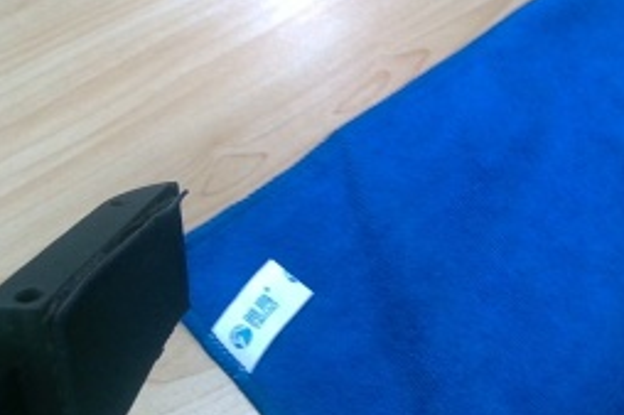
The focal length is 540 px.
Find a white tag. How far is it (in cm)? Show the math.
Position in the image: (269, 303)
Endpoints: (228, 352), (291, 276)
Size in pixels = sqrt((291 - 228)^2 + (352 - 276)^2) = 99 px
True size ≈ 3.4 cm
Distance = focal length * true size / size in pixels = 540 * 3.4 / 99 = 18.5 cm
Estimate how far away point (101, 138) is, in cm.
23.3
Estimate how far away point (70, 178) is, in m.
0.22
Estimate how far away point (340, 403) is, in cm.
17.5
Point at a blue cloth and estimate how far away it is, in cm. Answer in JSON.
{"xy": [477, 352], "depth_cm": 18.4}
